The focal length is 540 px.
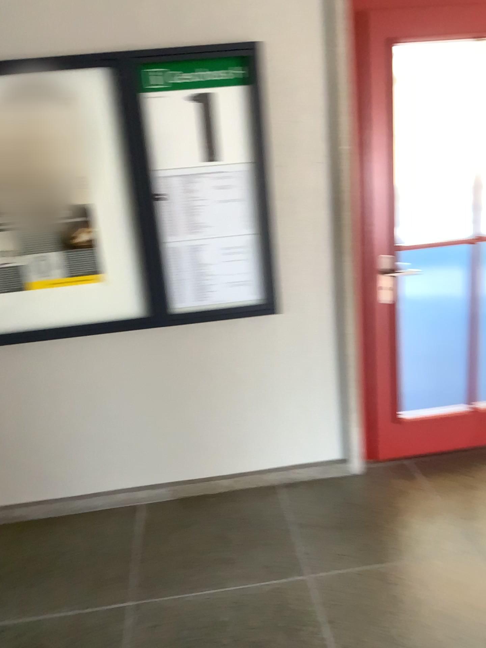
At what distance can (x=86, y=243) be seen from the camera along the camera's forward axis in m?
2.33

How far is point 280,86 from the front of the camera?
2.26m

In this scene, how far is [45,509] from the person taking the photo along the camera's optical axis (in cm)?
260

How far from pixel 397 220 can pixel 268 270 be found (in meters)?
0.63

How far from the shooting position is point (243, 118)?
226cm

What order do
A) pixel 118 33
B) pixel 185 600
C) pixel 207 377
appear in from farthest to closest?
pixel 207 377 → pixel 118 33 → pixel 185 600

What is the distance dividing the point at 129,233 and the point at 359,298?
1.10m

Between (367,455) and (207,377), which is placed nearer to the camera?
(207,377)

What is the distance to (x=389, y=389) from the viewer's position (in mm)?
2684

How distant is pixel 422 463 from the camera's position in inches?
109

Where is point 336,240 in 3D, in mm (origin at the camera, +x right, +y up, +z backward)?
(432, 348, -2461)

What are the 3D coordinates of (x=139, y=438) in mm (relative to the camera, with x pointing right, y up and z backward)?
(-496, -585, -2609)

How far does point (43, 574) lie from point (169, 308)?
121cm

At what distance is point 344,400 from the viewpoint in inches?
106

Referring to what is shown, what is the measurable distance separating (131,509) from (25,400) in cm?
72

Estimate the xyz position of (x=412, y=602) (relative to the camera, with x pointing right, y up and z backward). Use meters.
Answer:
(0.60, -1.01, -1.91)

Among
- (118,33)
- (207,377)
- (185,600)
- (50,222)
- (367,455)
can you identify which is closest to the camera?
(185,600)

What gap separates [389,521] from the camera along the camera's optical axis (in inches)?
92.1

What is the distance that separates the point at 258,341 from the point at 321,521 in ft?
2.78

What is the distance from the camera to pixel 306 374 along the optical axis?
261 centimetres

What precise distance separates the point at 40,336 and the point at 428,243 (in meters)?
1.83

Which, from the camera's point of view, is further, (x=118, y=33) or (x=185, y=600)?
(x=118, y=33)

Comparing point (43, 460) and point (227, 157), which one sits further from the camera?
point (43, 460)
